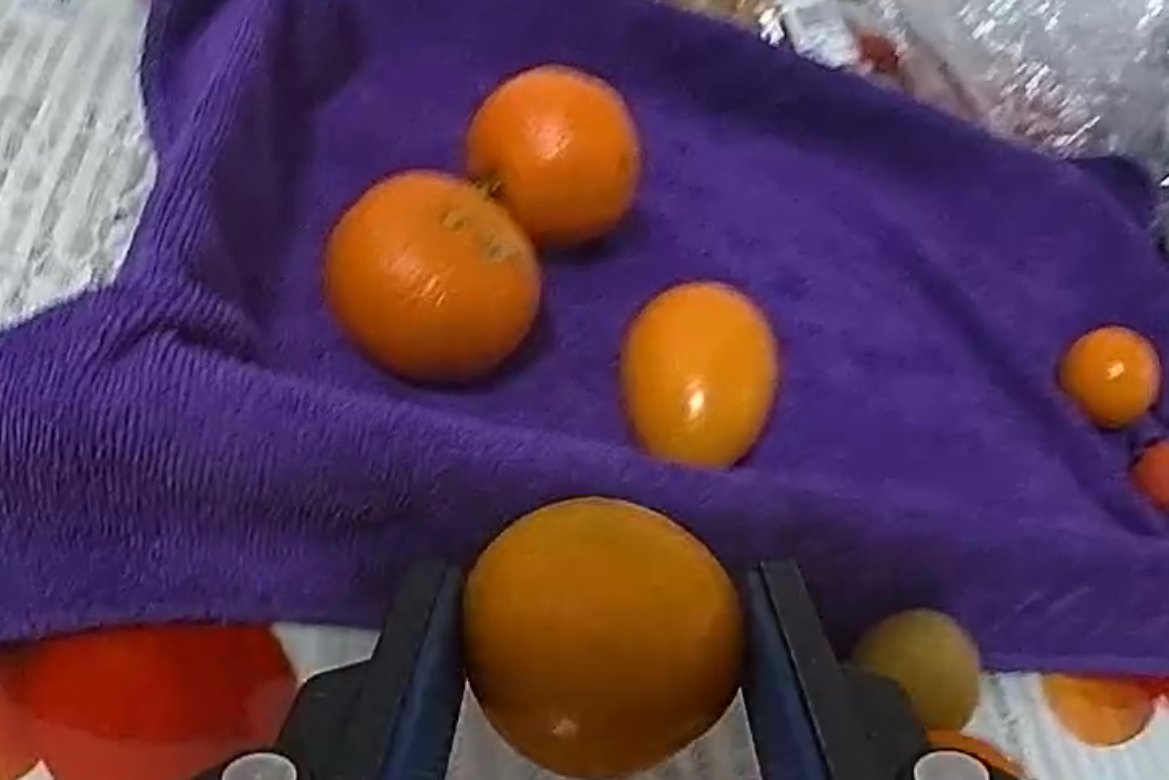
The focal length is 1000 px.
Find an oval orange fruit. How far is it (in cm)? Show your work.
Location: (699, 375)
Opposite edges: (619, 376), (779, 376)
Size in the image = 779 - 619 = 160 px
Actual size ≈ 3.2 cm
Depth = focal length · actual size / size in the image = 1000 · 3.2 / 160 = 20.0 cm
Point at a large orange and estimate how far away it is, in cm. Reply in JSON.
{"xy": [603, 633], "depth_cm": 10.5}
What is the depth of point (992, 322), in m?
0.298
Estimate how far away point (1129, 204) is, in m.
0.382
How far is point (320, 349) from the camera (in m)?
0.186
